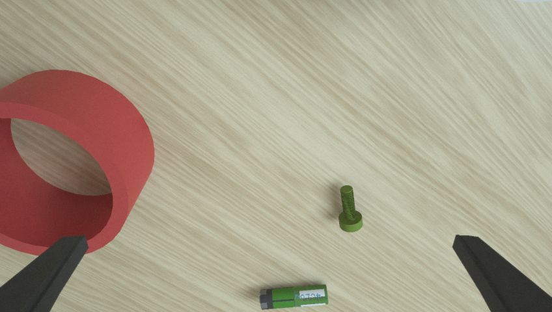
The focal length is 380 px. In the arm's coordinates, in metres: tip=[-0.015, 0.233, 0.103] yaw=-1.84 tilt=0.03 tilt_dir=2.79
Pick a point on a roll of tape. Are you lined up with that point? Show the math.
Roll of tape: pixel (97, 132)
Going straight down, the gripper lands at: (272, 100)
Error right in the image: about -0.081 m
Error up in the image: about 0.000 m
Image right, in the arm's axes = (cos(yaw), sin(yaw)) = (cos(-1.84), sin(-1.84)) = (-0.266, -0.964)
Image up, in the arm's axes = (-sin(yaw), cos(yaw)) = (0.964, -0.266)
Move = error right * image right + error up * image up = -0.081 * (-0.266, -0.964) + 0.000 * (0.964, -0.266) = (0.022, 0.078) m
Target = tip + move = (-0.015, 0.233) + (0.022, 0.078) = (0.007, 0.311) m
Distance to move = sqrt(0.022^2 + 0.078^2) = 0.081 m
Lined up (within 0.02 m)? 0.081 >= 0.02, so no
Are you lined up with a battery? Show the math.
Battery: pixel (293, 297)
Going straight down, the gripper lands at: (272, 100)
Error right in the image: about 0.016 m
Error up in the image: about -0.148 m
Image right, in the arm's axes = (cos(yaw), sin(yaw)) = (cos(-1.84), sin(-1.84)) = (-0.266, -0.964)
Image up, in the arm's axes = (-sin(yaw), cos(yaw)) = (0.964, -0.266)
Move = error right * image right + error up * image up = 0.016 * (-0.266, -0.964) + (-0.148) * (0.964, -0.266) = (-0.147, 0.024) m
Target = tip + move = (-0.015, 0.233) + (-0.147, 0.024) = (-0.162, 0.257) m
Distance to move = sqrt((-0.147)^2 + 0.024^2) = 0.149 m
Lined up (within 0.02 m)? 0.149 >= 0.02, so no
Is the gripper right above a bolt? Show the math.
Bolt: pixel (349, 212)
Going straight down, the gripper lands at: (272, 100)
Error right in the image: about 0.050 m
Error up in the image: about -0.071 m
Image right, in the arm's axes = (cos(yaw), sin(yaw)) = (cos(-1.84), sin(-1.84)) = (-0.266, -0.964)
Image up, in the arm's axes = (-sin(yaw), cos(yaw)) = (0.964, -0.266)
Move = error right * image right + error up * image up = 0.050 * (-0.266, -0.964) + (-0.071) * (0.964, -0.266) = (-0.082, -0.029) m
Target = tip + move = (-0.015, 0.233) + (-0.082, -0.029) = (-0.097, 0.204) m
Distance to move = sqrt((-0.082)^2 + (-0.029)^2) = 0.087 m
Lined up (within 0.02 m)? 0.087 >= 0.02, so no
